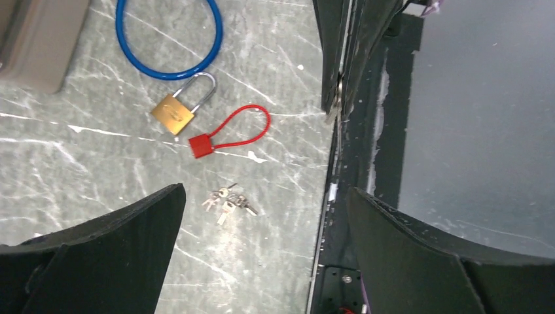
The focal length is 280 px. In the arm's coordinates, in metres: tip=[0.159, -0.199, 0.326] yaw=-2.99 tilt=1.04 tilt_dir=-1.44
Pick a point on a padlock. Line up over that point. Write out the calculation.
Padlock: pixel (170, 112)
Where the gripper would land: (265, 199)
Gap right in the picture ≈ -0.157 m
Gap up in the picture ≈ 0.135 m
Picture right, in the arm's axes = (cos(yaw), sin(yaw)) = (cos(-2.99), sin(-2.99)) = (-0.989, -0.151)
Picture up, in the arm's axes = (-sin(yaw), cos(yaw)) = (0.151, -0.989)
Move = gap right × picture right + gap up × picture up = -0.157 × (-0.989, -0.151) + 0.135 × (0.151, -0.989) = (0.176, -0.110) m
New position = tip + move = (0.159, -0.199) + (0.176, -0.110) = (0.335, -0.309) m
Length of the move = √(0.176² + (-0.110)²) = 0.208 m
Lined up to begin with (within 0.02 m)? 0.208 ≥ 0.02, so no
